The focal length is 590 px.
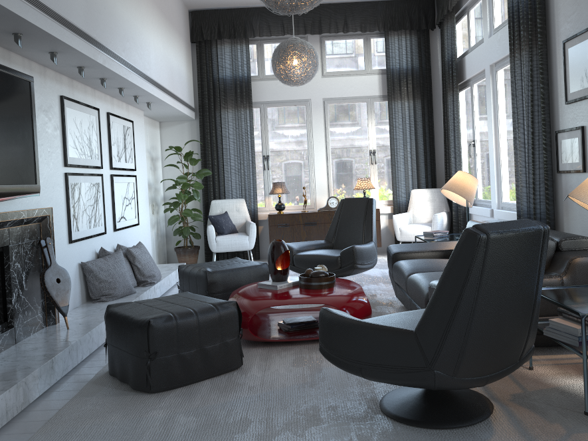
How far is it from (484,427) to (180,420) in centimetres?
126

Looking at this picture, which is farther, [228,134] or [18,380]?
[228,134]

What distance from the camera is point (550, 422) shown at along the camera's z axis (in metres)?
2.34

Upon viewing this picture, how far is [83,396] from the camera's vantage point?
2.96m

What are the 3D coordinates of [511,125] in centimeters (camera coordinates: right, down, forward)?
(209, -91, 559)

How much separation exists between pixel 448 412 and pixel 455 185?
10.1 ft

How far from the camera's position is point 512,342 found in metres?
2.23

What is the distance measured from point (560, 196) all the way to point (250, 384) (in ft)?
9.57

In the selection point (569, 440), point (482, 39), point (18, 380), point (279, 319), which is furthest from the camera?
point (482, 39)

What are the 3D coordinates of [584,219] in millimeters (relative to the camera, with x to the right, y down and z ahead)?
(2063, -5, 4158)

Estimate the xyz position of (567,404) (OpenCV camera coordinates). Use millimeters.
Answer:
(1152, 775, 2506)

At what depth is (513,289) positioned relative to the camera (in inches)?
83.7

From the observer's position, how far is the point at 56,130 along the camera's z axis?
166 inches

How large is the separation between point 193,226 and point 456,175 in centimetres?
387

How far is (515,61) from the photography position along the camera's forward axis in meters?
4.96

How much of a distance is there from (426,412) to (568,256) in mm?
1308

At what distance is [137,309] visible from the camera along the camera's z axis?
3166 mm

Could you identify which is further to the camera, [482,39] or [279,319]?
[482,39]

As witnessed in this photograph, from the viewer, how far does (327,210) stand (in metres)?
7.58

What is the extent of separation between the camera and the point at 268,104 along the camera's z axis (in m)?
7.75

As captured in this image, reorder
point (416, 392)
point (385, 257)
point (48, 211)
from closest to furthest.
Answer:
1. point (416, 392)
2. point (48, 211)
3. point (385, 257)

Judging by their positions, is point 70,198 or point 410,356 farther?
point 70,198

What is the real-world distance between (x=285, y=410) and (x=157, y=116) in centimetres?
531
